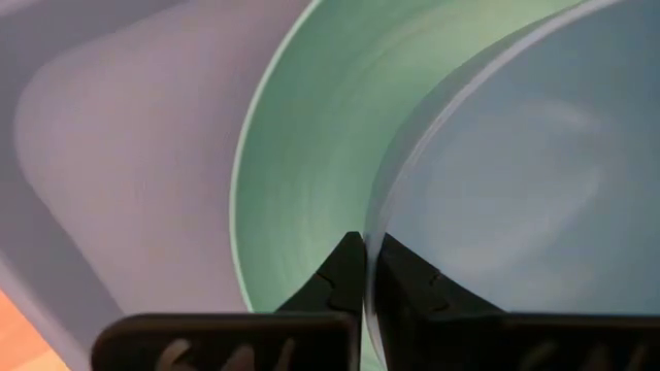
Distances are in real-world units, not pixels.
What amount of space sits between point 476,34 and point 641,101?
2.78 inches

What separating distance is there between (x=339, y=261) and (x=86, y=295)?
0.490 ft

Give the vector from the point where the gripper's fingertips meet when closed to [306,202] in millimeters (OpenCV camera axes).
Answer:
(-23, -11, 56)

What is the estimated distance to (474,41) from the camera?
156mm

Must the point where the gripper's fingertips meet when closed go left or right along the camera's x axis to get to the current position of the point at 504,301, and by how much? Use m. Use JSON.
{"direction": "right", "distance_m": 0.060}

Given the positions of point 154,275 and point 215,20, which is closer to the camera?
point 215,20

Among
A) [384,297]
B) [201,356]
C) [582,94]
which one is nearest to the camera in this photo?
[201,356]

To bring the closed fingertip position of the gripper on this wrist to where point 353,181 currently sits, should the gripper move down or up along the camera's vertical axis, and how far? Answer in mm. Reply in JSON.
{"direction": "up", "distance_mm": 21}

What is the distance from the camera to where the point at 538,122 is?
0.12 m

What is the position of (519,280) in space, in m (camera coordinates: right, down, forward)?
(0.077, 0.038, 0.137)

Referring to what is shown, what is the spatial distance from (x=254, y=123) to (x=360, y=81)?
0.05 meters

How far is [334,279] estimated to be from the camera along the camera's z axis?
0.232 feet

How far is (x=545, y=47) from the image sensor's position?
0.10 m

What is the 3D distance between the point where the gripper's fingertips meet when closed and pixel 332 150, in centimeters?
6.4

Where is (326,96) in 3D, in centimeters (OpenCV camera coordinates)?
(-0.3, -4.2, 15.4)

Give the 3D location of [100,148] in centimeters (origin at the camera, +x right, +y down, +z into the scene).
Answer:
(-10.4, -1.7, 14.8)

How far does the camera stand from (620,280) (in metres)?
0.13

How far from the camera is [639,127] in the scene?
117 millimetres

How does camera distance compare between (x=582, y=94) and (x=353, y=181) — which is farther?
(x=353, y=181)

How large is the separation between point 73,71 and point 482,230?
0.18 m

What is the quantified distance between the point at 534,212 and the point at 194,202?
150mm

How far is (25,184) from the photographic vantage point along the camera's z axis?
0.15 m

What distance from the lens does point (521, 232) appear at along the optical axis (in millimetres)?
135

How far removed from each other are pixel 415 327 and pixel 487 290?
89 mm

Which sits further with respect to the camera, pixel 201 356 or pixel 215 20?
pixel 215 20

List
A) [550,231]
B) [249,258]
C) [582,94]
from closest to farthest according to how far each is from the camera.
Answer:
[582,94]
[550,231]
[249,258]

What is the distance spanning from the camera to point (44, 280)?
0.15 metres
